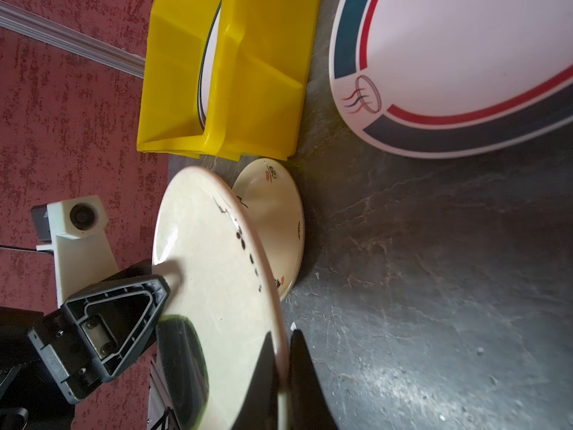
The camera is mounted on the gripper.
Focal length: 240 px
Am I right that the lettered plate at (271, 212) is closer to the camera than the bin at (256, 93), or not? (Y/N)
N.
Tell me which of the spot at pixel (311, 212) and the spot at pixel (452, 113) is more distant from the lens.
The spot at pixel (311, 212).
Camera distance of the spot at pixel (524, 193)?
Close to 12.1 centimetres.
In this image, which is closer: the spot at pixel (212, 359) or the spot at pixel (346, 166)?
That would be the spot at pixel (212, 359).
